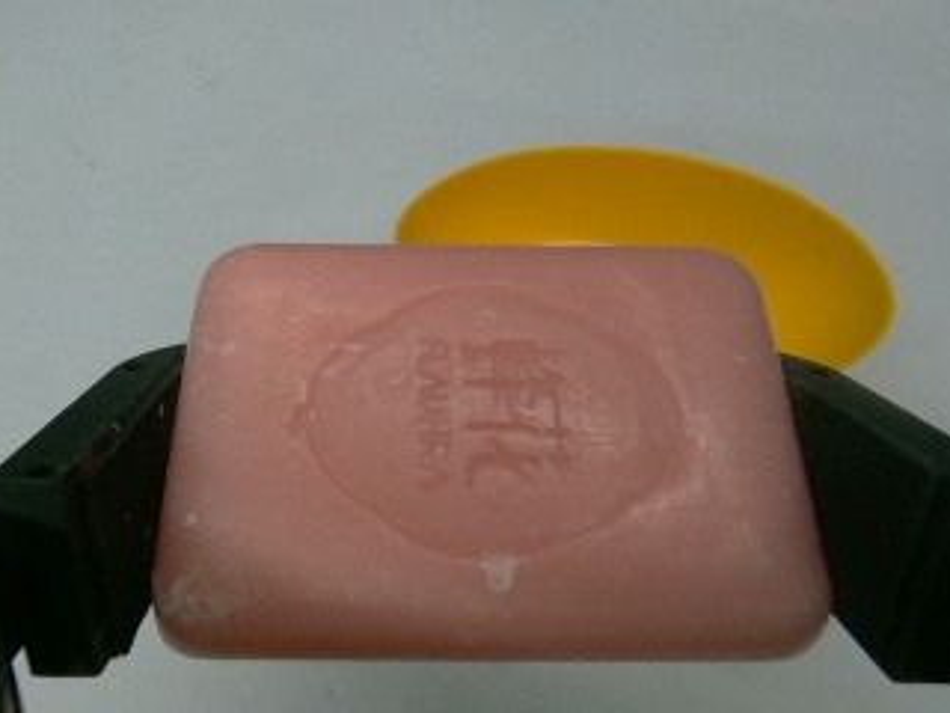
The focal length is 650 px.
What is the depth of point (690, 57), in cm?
27.4
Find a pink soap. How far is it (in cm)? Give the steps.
Pixel: (485, 470)
Edge pixels: (173, 453), (797, 453)
Size in pixels = 797 − 173 = 624 px
True size ≈ 7.2 cm
Distance = focal length × true size ÷ size in pixels = 650 × 7.2 ÷ 624 = 7.5 cm
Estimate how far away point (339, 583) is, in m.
0.07
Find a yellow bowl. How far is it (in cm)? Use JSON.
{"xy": [568, 194], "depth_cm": 19.6}
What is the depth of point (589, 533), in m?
0.07
